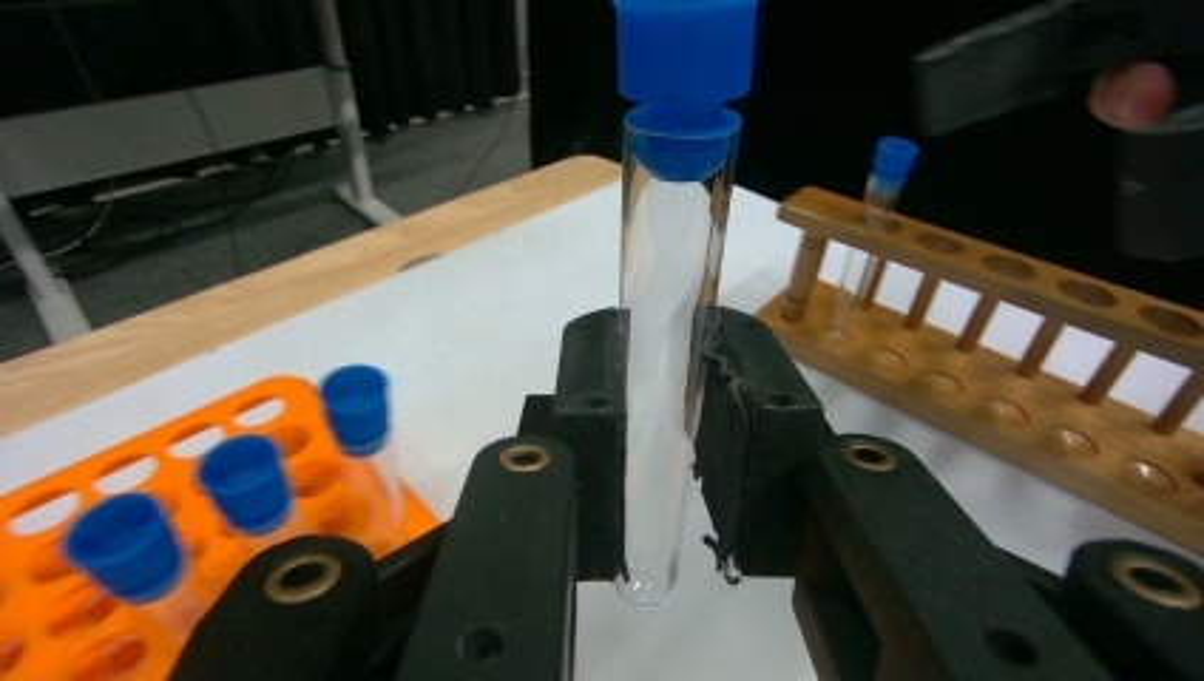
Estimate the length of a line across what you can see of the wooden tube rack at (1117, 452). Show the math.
Physical span ~ 9.0 cm
Edges: (963, 437), (1047, 263)
Span in the image = sqrt((1047 - 963)**2 + (437 - 263)**2) = 193 px
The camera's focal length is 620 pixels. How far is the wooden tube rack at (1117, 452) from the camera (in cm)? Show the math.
Distance = focal length * physical span / span in the image = 620 * 9.0 / 193 = 28.9 cm
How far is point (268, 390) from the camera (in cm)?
24.3
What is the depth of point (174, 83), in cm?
163.1
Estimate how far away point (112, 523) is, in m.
0.119
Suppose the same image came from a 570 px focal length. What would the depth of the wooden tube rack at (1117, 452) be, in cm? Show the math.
Distance = focal length * physical span / span in the image = 570 * 9.0 / 193 = 26.6 cm
